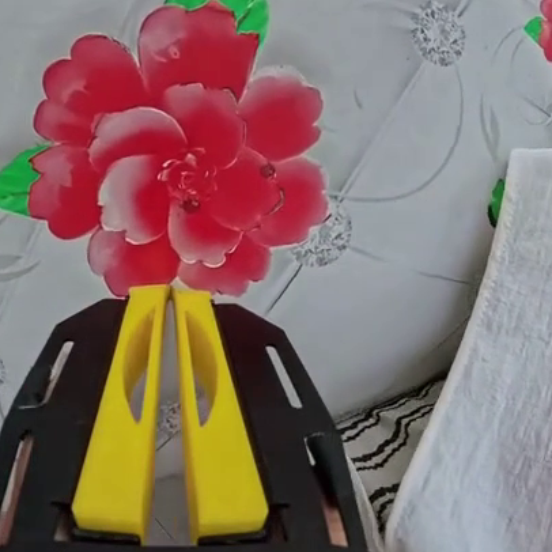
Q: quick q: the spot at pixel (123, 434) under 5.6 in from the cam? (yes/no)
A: Yes
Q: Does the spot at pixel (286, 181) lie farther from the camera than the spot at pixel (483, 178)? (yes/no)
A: No
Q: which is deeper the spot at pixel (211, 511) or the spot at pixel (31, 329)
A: spot at pixel (31, 329)
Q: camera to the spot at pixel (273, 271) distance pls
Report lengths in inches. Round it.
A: 8
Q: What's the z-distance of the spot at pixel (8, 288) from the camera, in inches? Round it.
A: 7
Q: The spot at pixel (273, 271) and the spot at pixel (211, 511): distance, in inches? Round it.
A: 6
